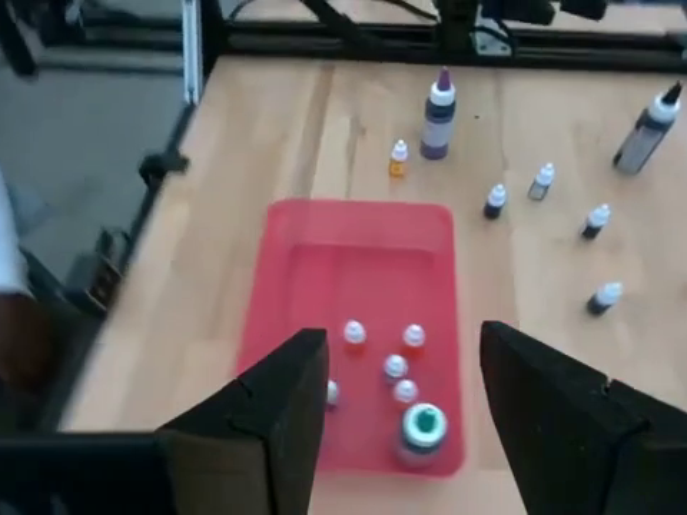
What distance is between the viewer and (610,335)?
452 mm

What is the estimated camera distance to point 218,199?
0.565 metres

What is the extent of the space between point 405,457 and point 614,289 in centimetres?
25.2

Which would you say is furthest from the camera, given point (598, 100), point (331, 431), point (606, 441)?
point (598, 100)

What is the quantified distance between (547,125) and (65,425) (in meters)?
0.652

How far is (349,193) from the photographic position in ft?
1.847

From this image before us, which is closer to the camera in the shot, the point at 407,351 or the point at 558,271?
the point at 407,351

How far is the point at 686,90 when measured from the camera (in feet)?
2.126

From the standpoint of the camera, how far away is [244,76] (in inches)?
27.45

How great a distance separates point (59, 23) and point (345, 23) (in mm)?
416

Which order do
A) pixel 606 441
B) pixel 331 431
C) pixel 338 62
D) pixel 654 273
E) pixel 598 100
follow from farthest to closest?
pixel 338 62 > pixel 598 100 > pixel 654 273 > pixel 331 431 > pixel 606 441

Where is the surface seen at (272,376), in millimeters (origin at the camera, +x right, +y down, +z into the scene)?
(-11, 19, 75)

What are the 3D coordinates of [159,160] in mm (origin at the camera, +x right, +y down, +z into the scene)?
(-233, -123, 596)

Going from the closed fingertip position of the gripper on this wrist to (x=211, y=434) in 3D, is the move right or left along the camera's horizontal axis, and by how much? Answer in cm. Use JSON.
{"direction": "left", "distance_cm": 3.0}

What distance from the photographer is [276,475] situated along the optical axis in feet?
0.202

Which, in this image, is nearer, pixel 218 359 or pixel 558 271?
pixel 218 359

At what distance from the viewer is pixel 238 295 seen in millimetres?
490

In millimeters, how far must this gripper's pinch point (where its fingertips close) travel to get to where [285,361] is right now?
37

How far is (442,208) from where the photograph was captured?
1.737ft

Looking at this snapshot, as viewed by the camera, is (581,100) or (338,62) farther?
(338,62)

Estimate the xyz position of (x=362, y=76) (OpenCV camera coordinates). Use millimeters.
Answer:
(29, -269, 688)

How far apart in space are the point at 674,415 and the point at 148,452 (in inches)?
2.59

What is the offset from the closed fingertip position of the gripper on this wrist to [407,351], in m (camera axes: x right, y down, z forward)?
(0.048, 0.072, 0.340)

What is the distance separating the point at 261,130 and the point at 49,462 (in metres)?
0.629

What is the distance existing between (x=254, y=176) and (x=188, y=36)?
234mm

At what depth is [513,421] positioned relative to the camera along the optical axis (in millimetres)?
87

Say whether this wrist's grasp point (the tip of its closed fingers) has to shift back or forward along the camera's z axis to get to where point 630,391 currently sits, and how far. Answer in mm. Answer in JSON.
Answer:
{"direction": "back", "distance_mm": 41}
